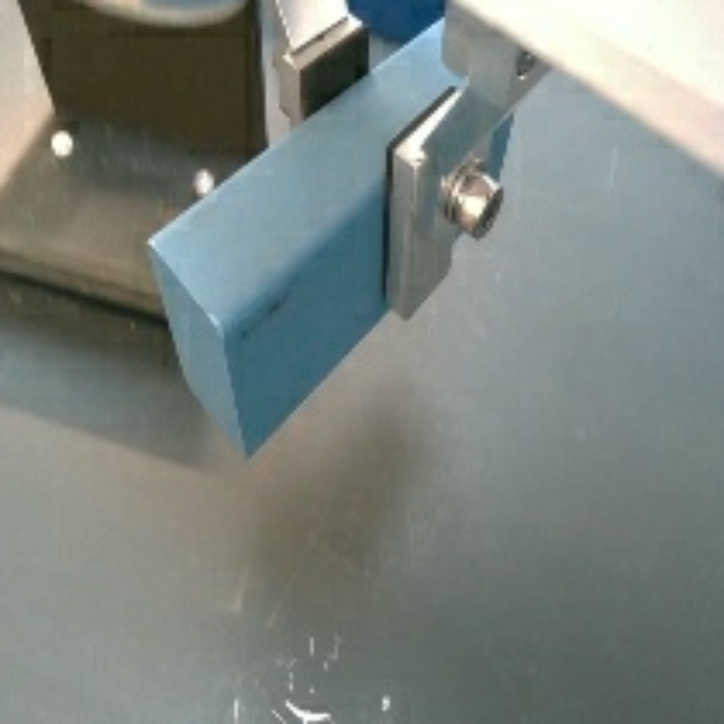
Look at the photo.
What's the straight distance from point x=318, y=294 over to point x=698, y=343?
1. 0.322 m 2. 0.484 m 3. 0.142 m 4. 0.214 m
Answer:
4.
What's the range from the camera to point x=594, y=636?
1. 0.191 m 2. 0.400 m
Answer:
1.
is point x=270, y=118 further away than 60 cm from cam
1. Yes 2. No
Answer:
2.
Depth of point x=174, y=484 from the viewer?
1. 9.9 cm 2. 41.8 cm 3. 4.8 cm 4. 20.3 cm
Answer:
4.
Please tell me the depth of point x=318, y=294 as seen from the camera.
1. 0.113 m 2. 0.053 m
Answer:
1.
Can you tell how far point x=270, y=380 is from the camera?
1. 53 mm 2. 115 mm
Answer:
2.
